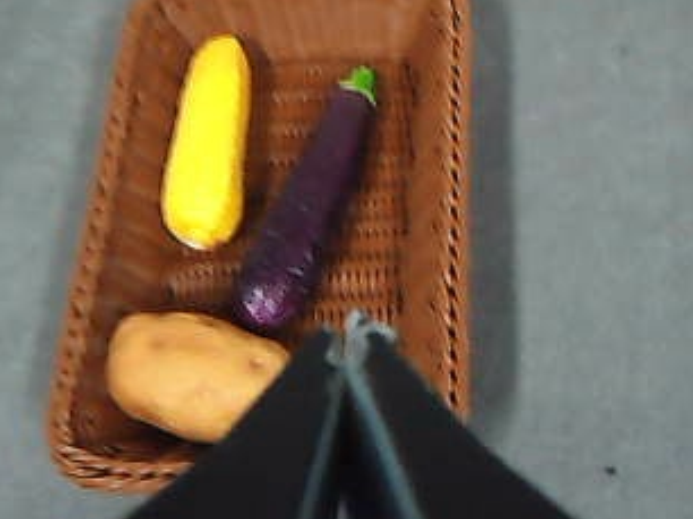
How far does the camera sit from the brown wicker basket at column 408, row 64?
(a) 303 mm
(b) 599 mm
b
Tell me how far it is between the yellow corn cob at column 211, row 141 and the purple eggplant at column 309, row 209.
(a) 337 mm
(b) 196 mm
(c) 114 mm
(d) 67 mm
d
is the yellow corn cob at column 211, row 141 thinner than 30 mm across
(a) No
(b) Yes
a
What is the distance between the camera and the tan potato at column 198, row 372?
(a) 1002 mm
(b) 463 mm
b
